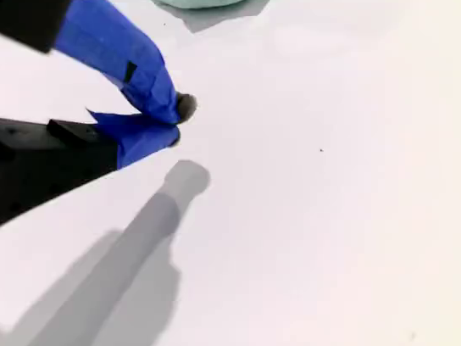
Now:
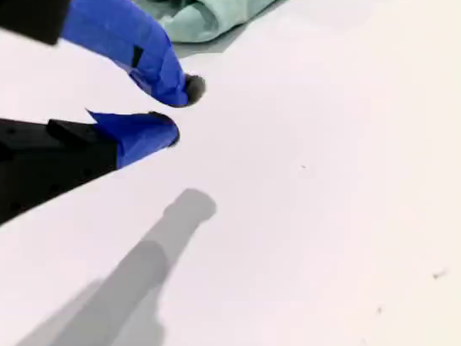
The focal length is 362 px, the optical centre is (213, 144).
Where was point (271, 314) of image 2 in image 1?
out of view
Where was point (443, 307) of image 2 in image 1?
out of view
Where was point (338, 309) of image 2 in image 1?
out of view
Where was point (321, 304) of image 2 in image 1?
out of view
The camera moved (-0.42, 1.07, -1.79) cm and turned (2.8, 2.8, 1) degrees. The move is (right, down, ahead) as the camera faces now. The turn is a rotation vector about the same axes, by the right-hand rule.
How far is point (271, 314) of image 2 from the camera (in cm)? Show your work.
In image 1: out of view, so can't triangulate
Estimated depth ~ 11.1 cm
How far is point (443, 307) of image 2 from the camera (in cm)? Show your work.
In image 1: out of view, so can't triangulate
Estimated depth ~ 9.6 cm
